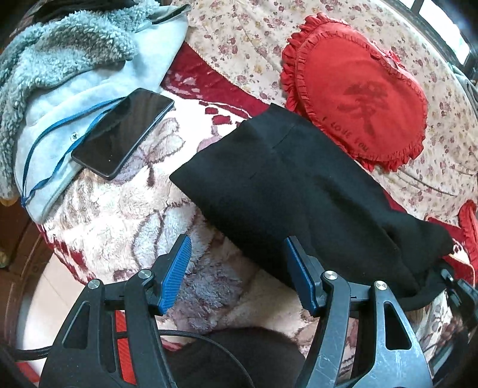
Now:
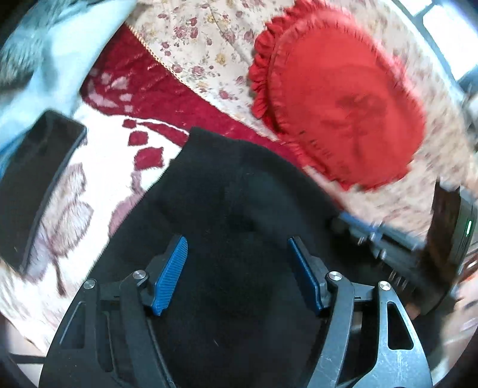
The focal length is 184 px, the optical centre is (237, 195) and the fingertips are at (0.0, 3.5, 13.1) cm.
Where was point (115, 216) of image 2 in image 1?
[201, 144]
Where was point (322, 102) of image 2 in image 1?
[335, 92]
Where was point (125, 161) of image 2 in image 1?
[205, 120]
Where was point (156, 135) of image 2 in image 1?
[223, 110]
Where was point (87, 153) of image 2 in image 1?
[177, 114]
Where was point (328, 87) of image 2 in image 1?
[338, 80]
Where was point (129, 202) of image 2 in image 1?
[210, 139]
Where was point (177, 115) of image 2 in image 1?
[234, 102]
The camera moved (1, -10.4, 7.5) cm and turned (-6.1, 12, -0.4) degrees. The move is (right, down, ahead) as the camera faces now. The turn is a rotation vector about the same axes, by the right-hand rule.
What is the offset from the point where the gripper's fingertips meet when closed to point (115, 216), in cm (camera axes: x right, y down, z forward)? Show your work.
Match in image 1: (201, 144)
Lens distortion: large, but it has little effect on this depth
Without the rotation = (201, 144) rotated by (6.1, -12, 0.4) degrees = (157, 117)
Disparity in y = 117 - 216 = -99 px
Pixels from centre = 117 - 195 = -78 px
Depth = (focal length × move down - pixels from centre × move ahead) / disparity = (184 × (-10.4) - (-78) × 7.5) / (-99) = (-1913.6 - (-585)) / (-99) = -1328.6 / (-99) = 13.4 cm
Right of the camera ≈ -10.6 cm
Down from the camera ≈ 1.8 cm
Offset = (right, down, depth) - fingertips = (-10.6, 1.8, 13.4) - (0.0, 3.5, 13.1) = (-10.6, -1.7, 0.3) cm
Is that point where the fingertips would close? no
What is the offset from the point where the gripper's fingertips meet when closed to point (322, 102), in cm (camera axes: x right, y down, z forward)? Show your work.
Match in image 1: (335, 92)
Lens distortion: too large to triangulate
Depth ≈ 24.5 cm
Right of the camera ≈ 13.6 cm
Down from the camera ≈ -14.9 cm
Offset = (right, down, depth) - fingertips = (13.6, -14.9, 24.5) - (0.0, 3.5, 13.1) = (13.6, -18.4, 11.4) cm
Is that point where the fingertips would close? no
